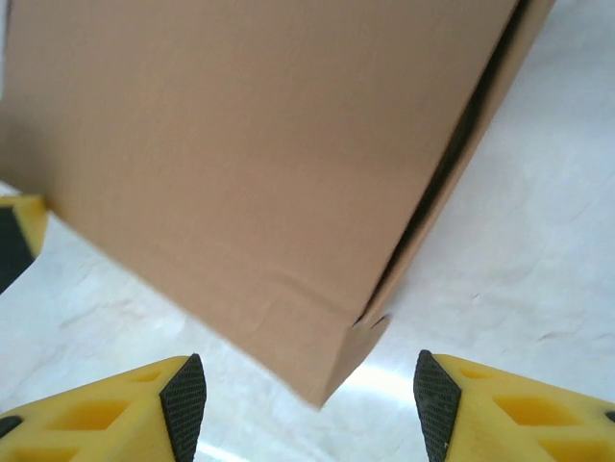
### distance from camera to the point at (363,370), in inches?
about 8.7 in

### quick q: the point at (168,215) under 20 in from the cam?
yep

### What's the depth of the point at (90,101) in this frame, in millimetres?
about 211 mm

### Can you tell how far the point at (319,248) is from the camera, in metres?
about 0.160 m

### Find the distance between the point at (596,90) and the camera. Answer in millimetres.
about 159 mm

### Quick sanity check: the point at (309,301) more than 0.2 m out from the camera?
nope

